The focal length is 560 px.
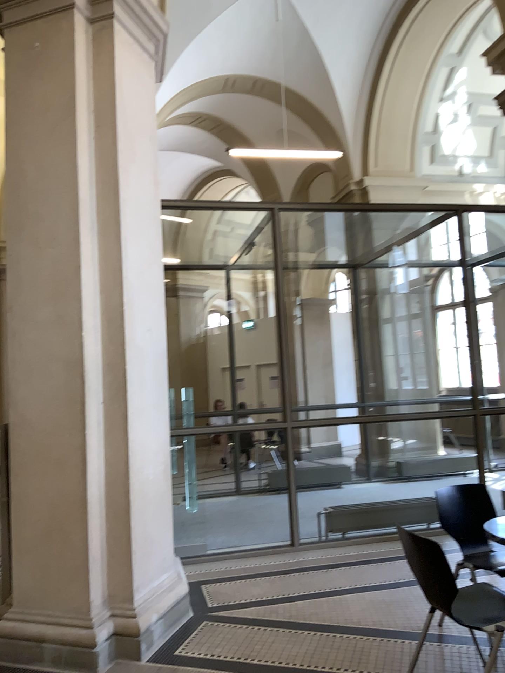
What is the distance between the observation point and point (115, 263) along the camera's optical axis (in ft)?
11.8

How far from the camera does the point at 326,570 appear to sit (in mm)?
4383

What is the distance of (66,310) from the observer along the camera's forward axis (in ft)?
11.1

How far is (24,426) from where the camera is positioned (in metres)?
3.45

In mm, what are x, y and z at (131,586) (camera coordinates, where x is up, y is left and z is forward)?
(-1496, 725, 3338)

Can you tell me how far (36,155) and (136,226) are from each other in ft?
2.44

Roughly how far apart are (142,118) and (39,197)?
0.95 meters

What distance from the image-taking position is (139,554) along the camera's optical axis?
135 inches

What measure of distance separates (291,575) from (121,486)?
1666mm

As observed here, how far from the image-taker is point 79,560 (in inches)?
128

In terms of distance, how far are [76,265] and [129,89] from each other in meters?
1.35

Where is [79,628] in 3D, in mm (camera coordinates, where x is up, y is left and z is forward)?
(-1646, 978, 3146)

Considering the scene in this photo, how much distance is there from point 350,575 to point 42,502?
2342mm

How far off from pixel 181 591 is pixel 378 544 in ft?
6.44

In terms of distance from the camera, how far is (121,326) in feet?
11.8

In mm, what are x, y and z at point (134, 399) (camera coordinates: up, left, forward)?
(-418, 767, 3609)

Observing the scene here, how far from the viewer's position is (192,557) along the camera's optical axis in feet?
15.6

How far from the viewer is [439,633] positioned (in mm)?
3303
